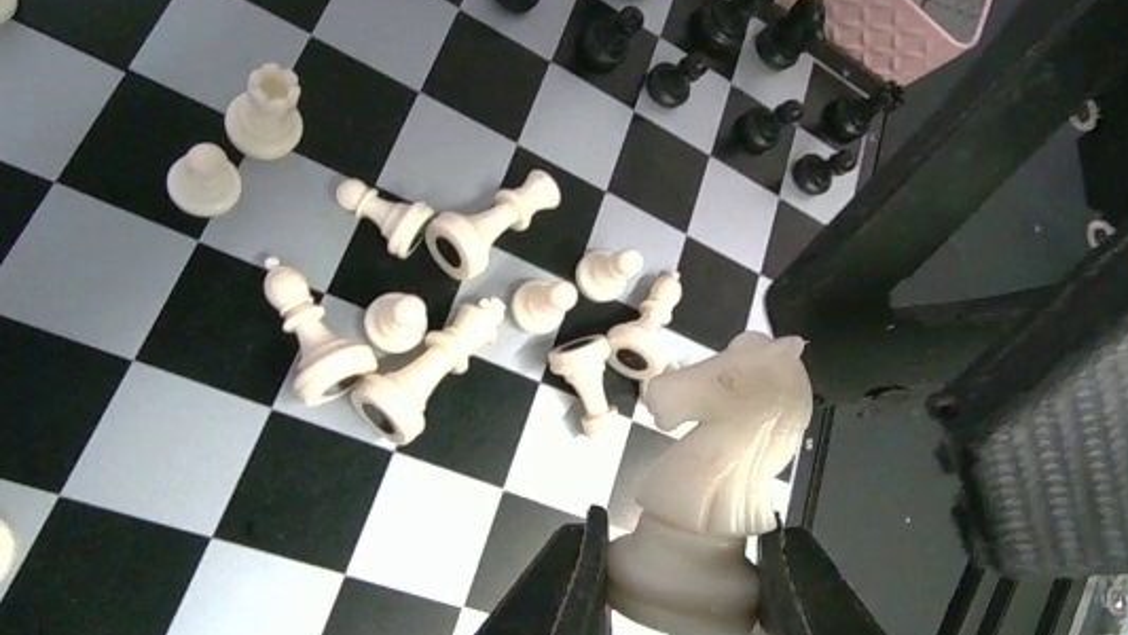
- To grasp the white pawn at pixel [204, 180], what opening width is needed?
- Best guess: 1.6 centimetres.
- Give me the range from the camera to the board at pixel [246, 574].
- Roughly 19.1 centimetres from the viewpoint.
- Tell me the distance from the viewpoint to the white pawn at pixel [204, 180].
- 19.8 centimetres.
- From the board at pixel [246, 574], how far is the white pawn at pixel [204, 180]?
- approx 9.4 centimetres
